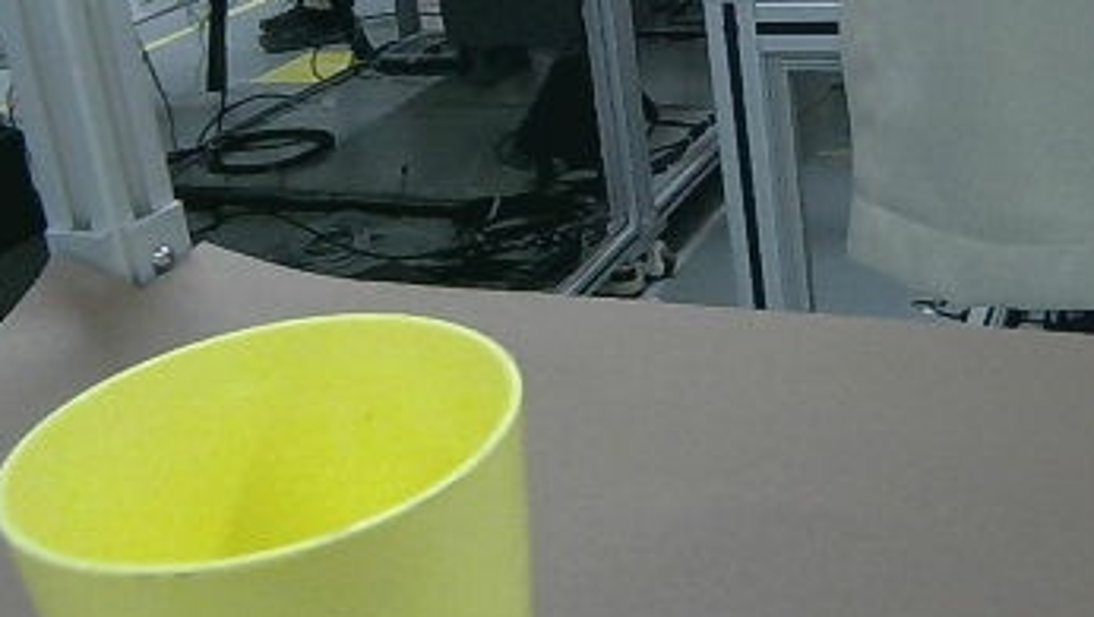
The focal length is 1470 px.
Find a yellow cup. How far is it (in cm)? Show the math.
Pixel: (248, 561)
Edges: (32, 598), (528, 585)
Span in pixels = sqrt((528 - 32)^2 + (598 - 585)^2) = 496 px
True span: about 7.1 cm
Depth = focal length * true span / span in pixels = 1470 * 7.1 / 496 = 21.0 cm
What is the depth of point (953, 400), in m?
0.404
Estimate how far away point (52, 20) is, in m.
0.480
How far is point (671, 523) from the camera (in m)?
0.363
